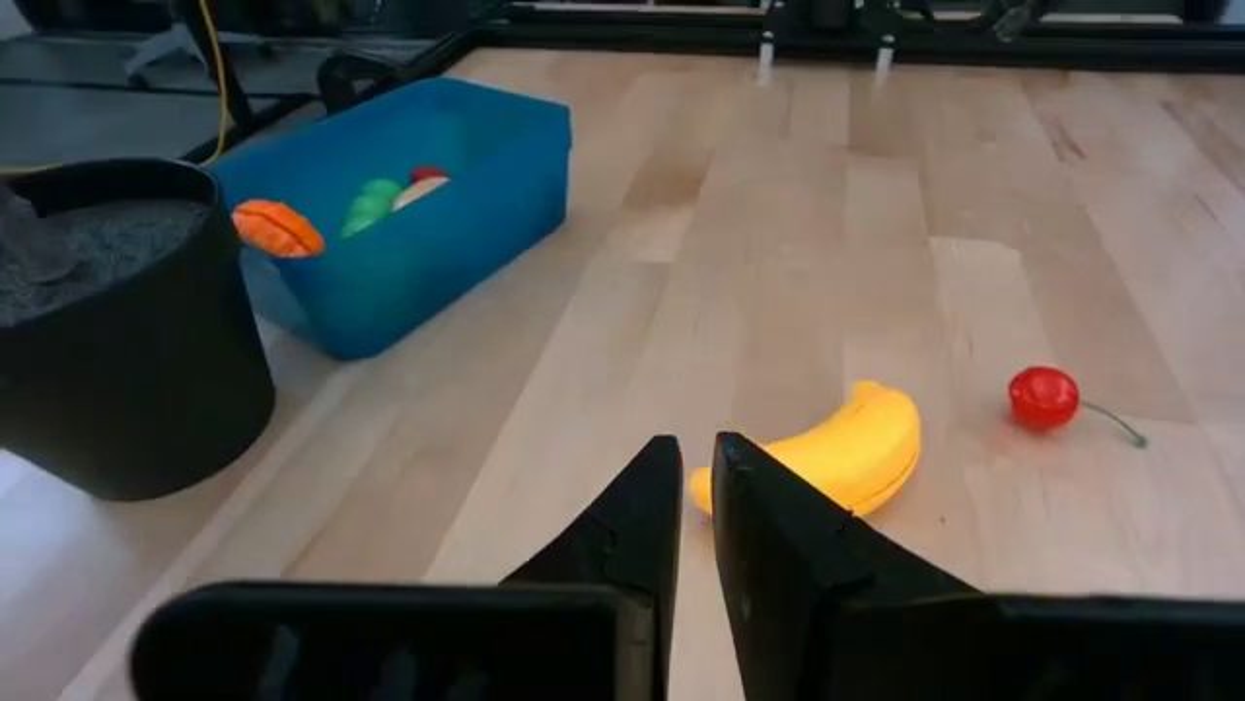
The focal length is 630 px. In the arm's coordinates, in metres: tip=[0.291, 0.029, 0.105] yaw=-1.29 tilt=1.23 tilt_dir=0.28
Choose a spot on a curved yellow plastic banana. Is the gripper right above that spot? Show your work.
Curved yellow plastic banana: at (853, 454)
Going straight down, the gripper lands: below the picture
Offset right in the picture ~ 0.065 m
Offset up in the picture ~ 0.072 m
Picture right, in the arm's axes = (cos(yaw), sin(yaw)) = (cos(-1.29), sin(-1.29)) = (0.277, -0.961)
Picture up, in the arm's axes = (-sin(yaw), cos(yaw)) = (0.961, 0.277)
Move = offset right * picture right + offset up * picture up = 0.065 * (0.277, -0.961) + 0.072 * (0.961, 0.277) = (0.087, -0.043) m
New position = tip + move = (0.291, 0.029) + (0.087, -0.043) = (0.378, -0.014) m
Distance to move = sqrt(0.087**2 + (-0.043)**2) = 0.097 m
Lined up (within 0.02 m)? 0.097 >= 0.02, so no
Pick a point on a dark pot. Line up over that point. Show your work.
Dark pot: at (137, 380)
Going straight down, the gripper lands: below the picture
Offset right in the picture ~ -0.179 m
Offset up in the picture ~ 0.087 m
Picture right, in the arm's axes = (cos(yaw), sin(yaw)) = (cos(-1.29), sin(-1.29)) = (0.277, -0.961)
Picture up, in the arm's axes = (-sin(yaw), cos(yaw)) = (0.961, 0.277)
Move = offset right * picture right + offset up * picture up = -0.179 * (0.277, -0.961) + 0.087 * (0.961, 0.277) = (0.034, 0.196) m
New position = tip + move = (0.291, 0.029) + (0.034, 0.196) = (0.325, 0.225) m
Distance to move = sqrt(0.034**2 + 0.196**2) = 0.199 m
Already lined up (within 0.02 m)? 0.199 >= 0.02, so no
